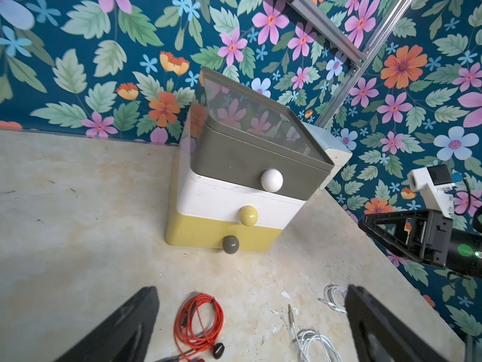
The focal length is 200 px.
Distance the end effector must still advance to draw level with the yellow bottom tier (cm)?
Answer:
18.7
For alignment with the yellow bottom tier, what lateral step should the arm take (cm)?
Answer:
9.3 left
